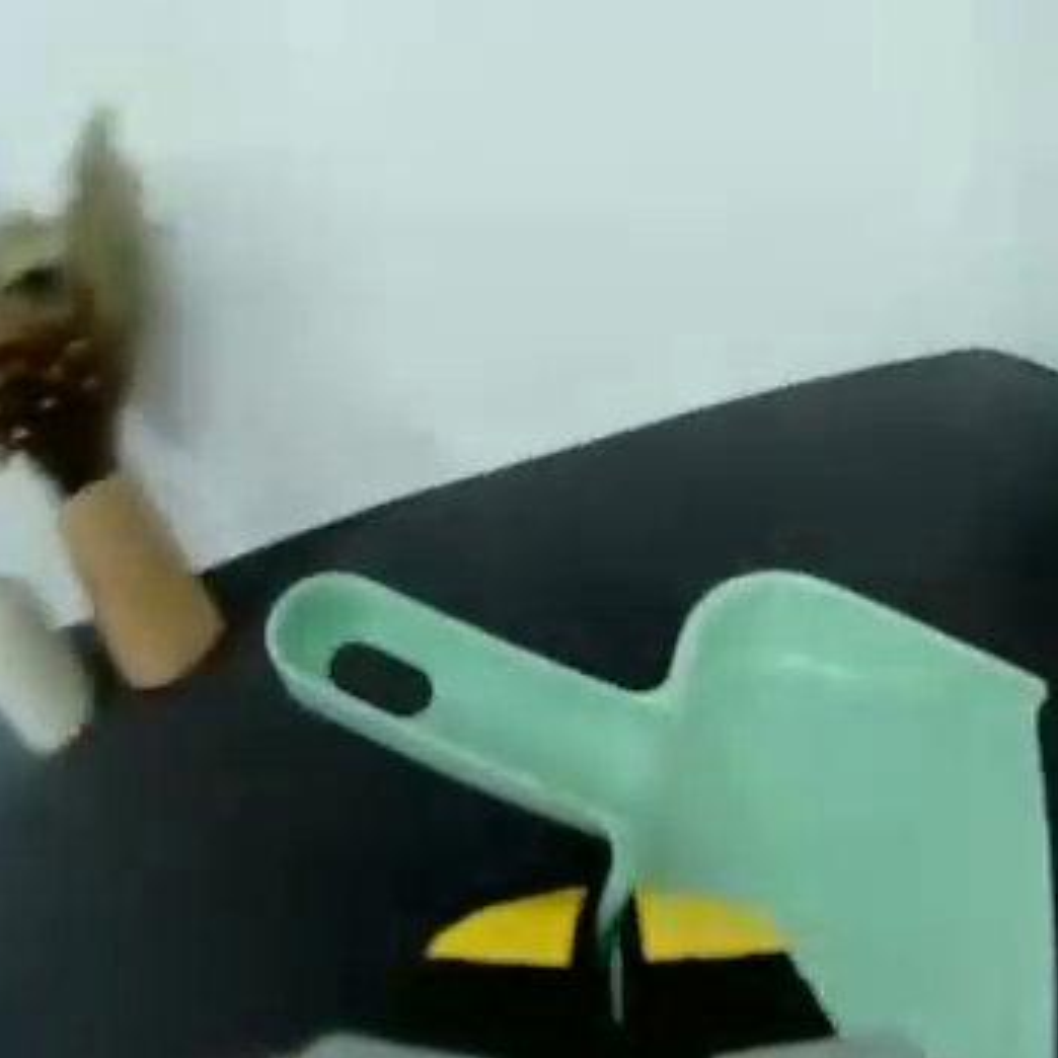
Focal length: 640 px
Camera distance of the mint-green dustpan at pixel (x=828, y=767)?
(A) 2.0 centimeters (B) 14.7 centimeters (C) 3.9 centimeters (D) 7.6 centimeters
B
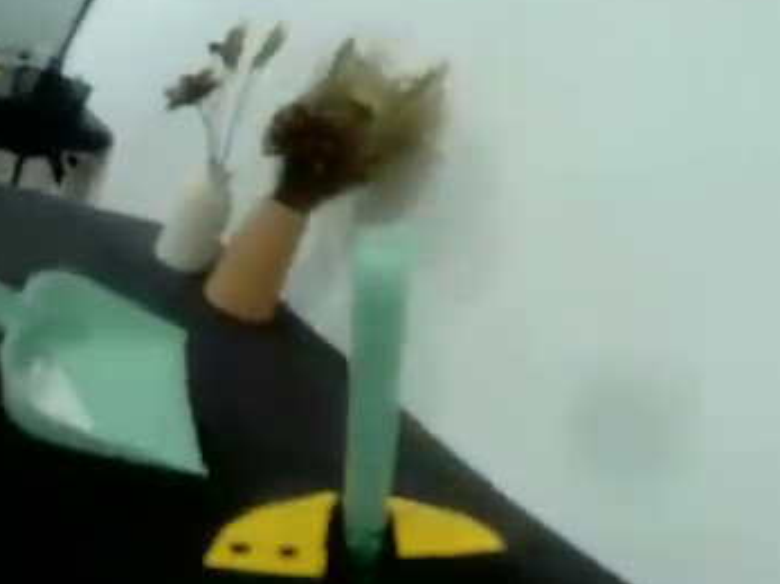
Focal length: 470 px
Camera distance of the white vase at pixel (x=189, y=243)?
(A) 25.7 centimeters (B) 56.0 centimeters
B
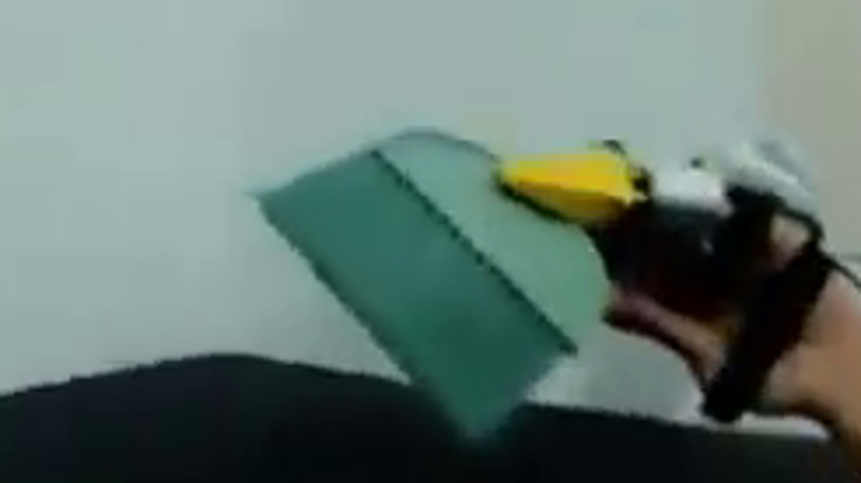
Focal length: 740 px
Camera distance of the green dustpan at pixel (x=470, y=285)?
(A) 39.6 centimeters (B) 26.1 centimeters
B
